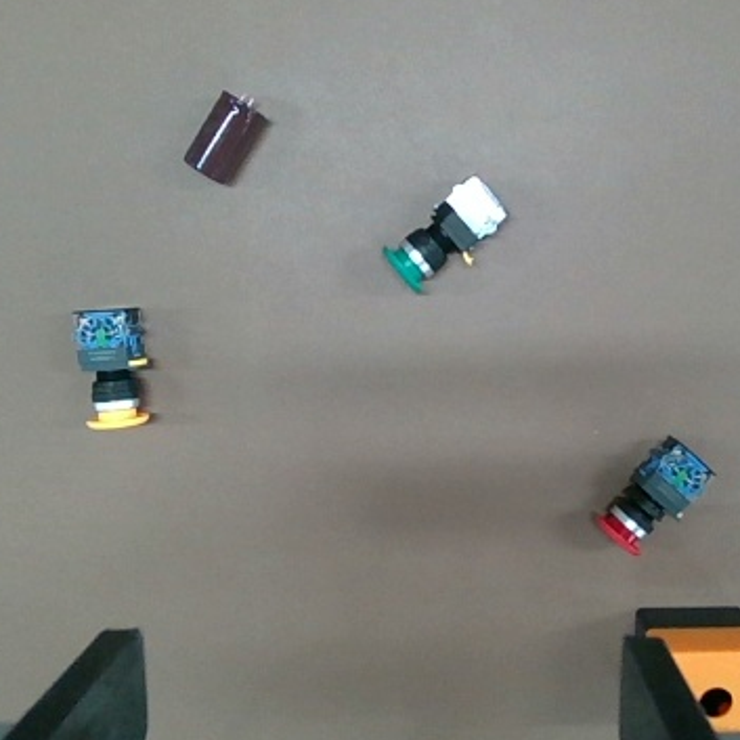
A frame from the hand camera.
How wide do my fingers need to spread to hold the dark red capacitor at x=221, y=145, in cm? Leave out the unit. 3.2
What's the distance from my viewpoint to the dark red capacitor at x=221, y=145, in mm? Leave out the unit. 502
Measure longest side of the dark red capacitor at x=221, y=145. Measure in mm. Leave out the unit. 54
